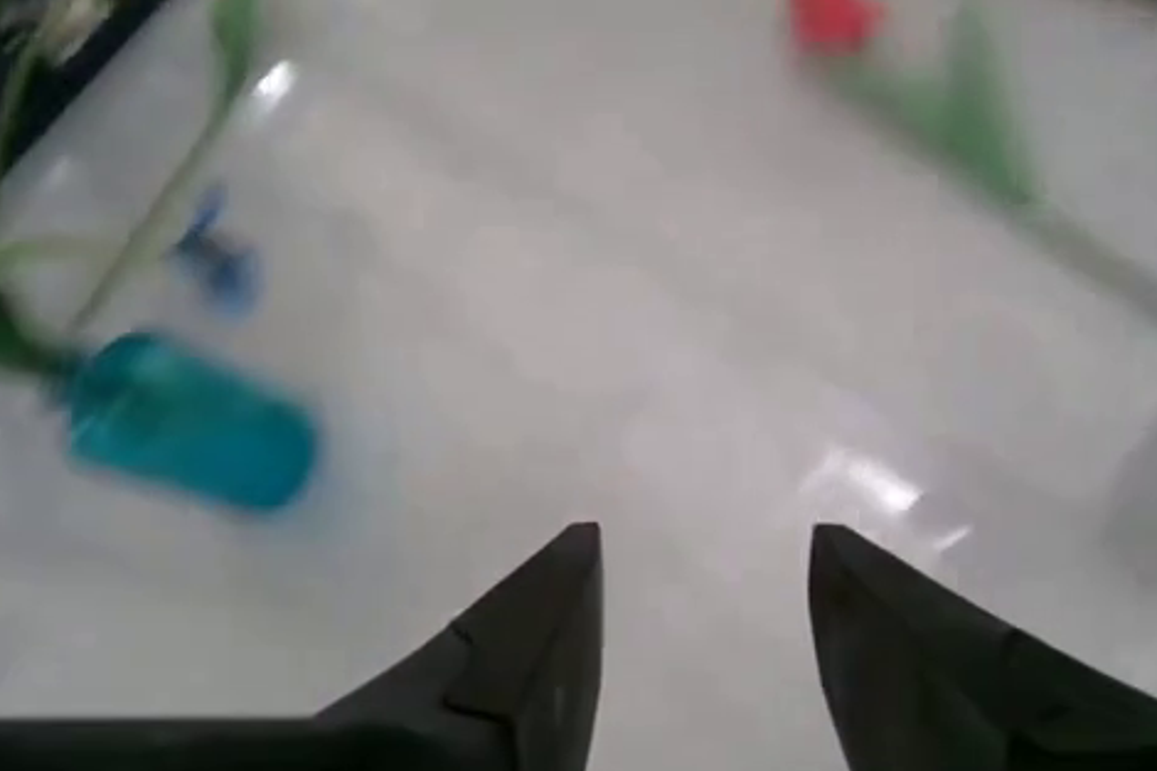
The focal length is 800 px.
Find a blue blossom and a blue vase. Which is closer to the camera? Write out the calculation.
Blue blossom: pixel (220, 262), depth ≈ 46.8 cm
Blue vase: pixel (183, 424), depth ≈ 32.8 cm
Compare the depths: 32.8 < 46.8
Closer to the camera: blue vase
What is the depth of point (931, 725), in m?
0.070
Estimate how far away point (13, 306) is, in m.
0.268
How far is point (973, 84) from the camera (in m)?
0.339
